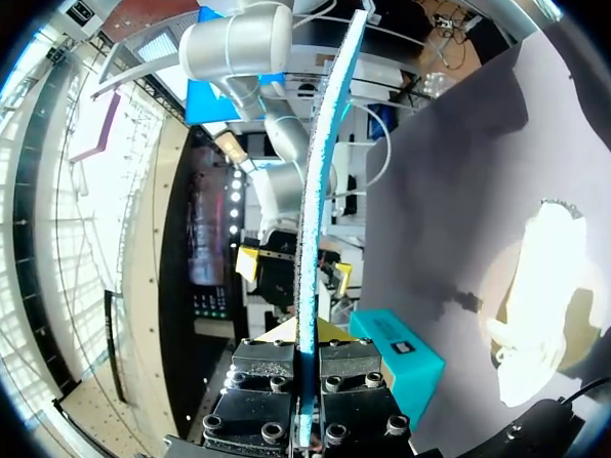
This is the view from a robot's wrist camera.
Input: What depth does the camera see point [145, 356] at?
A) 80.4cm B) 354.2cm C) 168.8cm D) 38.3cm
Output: B
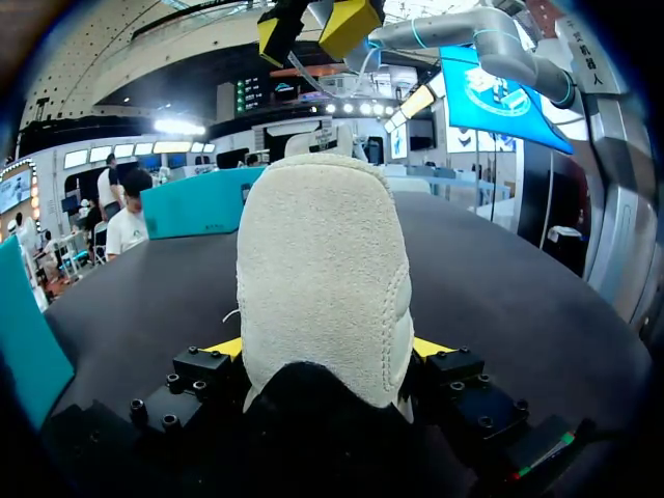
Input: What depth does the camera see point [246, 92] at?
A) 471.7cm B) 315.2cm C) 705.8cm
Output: A
